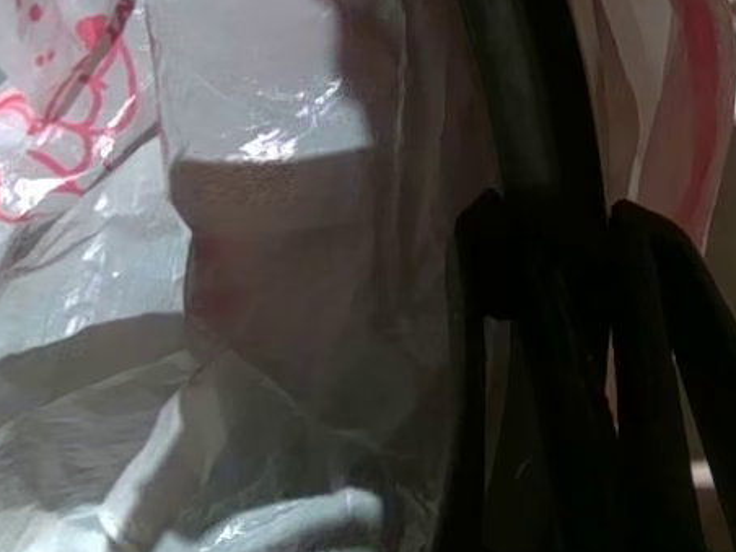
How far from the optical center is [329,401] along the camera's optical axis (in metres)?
0.14

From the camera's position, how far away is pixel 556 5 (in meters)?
0.10

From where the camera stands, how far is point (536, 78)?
10.4cm

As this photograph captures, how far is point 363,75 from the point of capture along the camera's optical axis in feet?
0.41

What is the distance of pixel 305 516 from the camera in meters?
0.15

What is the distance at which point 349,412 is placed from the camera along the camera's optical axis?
14.5cm

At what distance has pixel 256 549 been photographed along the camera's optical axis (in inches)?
5.98

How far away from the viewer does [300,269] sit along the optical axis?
13.9 centimetres

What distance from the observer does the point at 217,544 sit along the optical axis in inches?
6.06

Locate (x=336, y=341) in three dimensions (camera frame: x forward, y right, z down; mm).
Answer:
(142, -4, 9)
